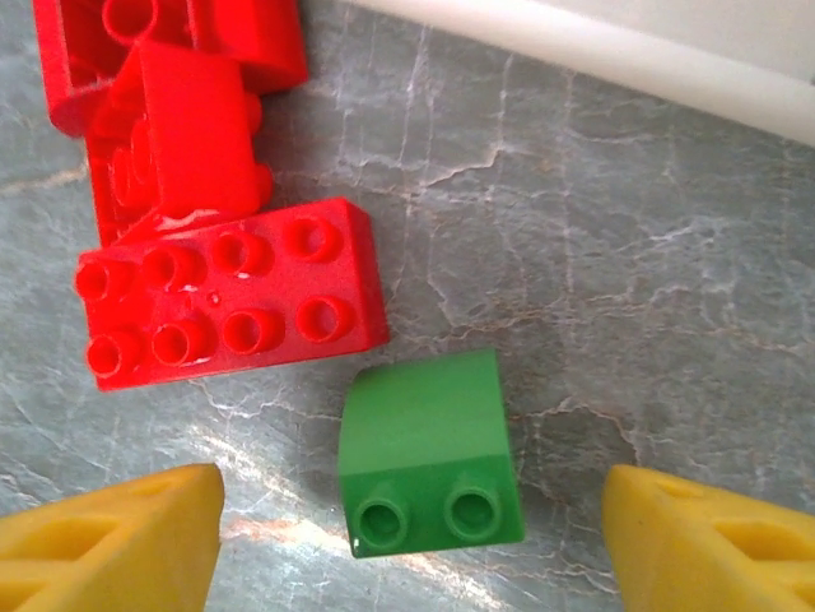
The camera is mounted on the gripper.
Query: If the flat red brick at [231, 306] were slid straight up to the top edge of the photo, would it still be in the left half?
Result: Yes
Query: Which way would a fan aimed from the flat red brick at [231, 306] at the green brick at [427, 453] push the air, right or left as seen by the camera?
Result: Right
